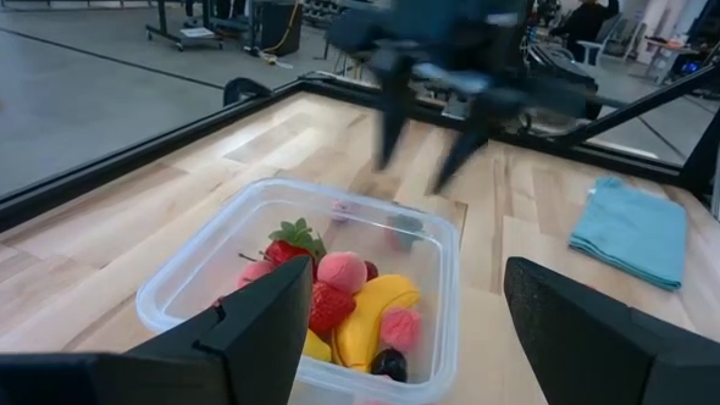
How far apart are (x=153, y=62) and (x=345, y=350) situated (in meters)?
3.977

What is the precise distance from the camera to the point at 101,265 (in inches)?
12.90

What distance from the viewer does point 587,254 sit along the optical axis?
452mm

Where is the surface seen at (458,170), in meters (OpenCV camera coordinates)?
(0.070, -0.023, 0.277)

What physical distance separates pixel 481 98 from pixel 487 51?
30 millimetres

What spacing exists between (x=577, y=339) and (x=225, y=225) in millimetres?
287

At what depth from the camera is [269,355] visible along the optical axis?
7.5cm

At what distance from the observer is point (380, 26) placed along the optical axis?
0.268m

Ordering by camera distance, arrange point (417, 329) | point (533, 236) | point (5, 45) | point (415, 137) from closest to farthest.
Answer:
point (417, 329), point (533, 236), point (415, 137), point (5, 45)

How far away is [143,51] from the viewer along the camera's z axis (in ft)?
12.426

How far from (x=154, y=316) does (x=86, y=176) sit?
1.037 feet

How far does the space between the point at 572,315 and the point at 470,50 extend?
0.690 ft

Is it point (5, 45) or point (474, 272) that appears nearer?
point (474, 272)

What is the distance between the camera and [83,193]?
0.439 meters

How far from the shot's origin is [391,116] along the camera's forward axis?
28.8 centimetres

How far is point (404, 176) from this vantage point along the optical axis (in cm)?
59.1

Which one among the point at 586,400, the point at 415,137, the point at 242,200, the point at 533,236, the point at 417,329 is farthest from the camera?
the point at 415,137

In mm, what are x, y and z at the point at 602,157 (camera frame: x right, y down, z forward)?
(444, -82, 704)

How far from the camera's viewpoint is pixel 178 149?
0.549m

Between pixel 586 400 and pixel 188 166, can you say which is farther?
pixel 188 166

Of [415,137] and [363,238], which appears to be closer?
[363,238]

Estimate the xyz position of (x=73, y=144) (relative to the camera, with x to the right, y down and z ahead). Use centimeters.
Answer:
(-156.2, -31.7, 219.7)

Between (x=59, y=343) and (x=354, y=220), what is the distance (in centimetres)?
24.2
